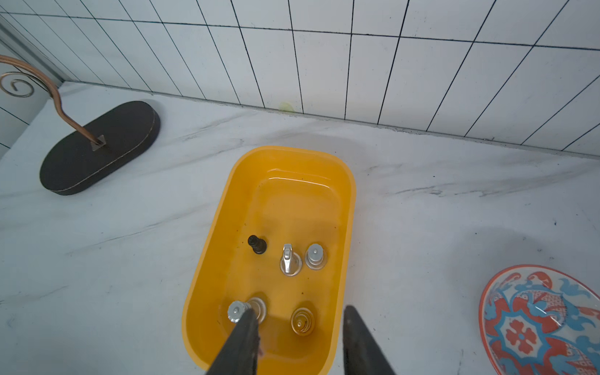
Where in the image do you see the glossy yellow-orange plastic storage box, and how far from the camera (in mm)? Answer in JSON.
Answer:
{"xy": [215, 252], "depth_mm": 305}

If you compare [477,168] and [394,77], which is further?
[477,168]

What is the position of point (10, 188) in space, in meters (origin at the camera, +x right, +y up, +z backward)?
(-0.537, -0.002, -0.448)

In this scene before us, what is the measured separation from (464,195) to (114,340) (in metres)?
0.507

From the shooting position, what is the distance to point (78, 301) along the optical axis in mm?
349

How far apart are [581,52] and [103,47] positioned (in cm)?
69.9

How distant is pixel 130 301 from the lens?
340mm

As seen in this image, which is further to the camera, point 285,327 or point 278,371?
point 285,327

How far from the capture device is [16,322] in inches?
13.61

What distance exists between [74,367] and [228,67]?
44.6cm

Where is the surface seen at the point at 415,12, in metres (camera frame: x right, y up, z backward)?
(0.126, 0.178, -0.264)

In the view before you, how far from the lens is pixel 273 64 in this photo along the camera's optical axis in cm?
37.5

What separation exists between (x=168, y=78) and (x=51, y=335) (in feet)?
1.380

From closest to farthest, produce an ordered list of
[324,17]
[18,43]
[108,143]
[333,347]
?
[333,347]
[324,17]
[108,143]
[18,43]

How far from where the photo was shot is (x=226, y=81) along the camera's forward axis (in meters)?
0.437

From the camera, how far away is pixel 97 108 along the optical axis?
1.685 ft

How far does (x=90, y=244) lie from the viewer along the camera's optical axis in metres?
0.383

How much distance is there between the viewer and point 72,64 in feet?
1.730
